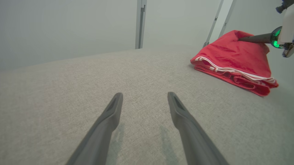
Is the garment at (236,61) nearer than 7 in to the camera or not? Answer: Nope.
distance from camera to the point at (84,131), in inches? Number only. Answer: 4.5
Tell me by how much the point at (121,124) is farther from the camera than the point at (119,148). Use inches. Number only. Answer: 0.8
